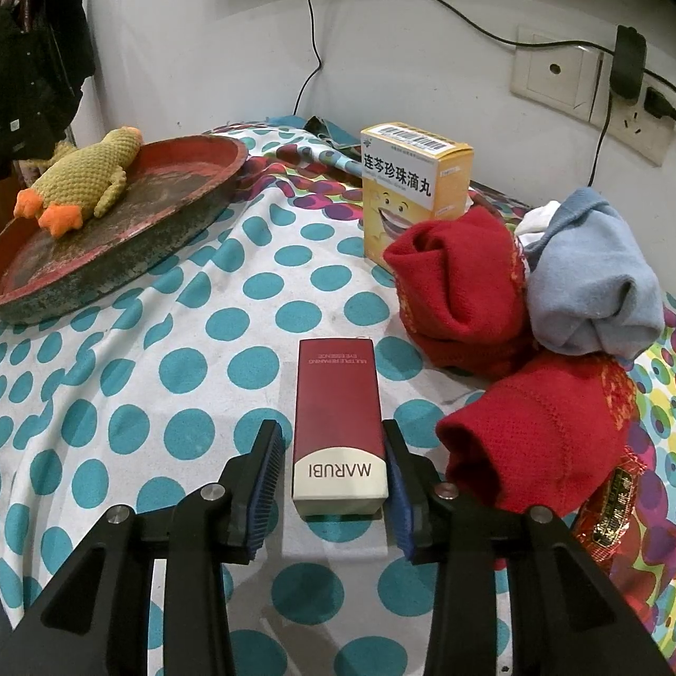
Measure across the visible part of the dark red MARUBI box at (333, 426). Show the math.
Real size ~ 2.9 cm
Endpoints: (294, 428), (382, 425)
Size in the image = sqrt((382 - 294)**2 + (428 - 425)**2) = 88 px
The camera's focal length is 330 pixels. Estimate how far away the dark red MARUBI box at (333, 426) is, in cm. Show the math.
Depth = focal length * real size / size in the image = 330 * 2.9 / 88 = 10.9 cm
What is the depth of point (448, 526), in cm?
6.7
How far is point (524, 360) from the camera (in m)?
0.13
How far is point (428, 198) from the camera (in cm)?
13.3
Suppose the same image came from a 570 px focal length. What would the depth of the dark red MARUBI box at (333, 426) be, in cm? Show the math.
Depth = focal length * real size / size in the image = 570 * 2.9 / 88 = 18.8 cm
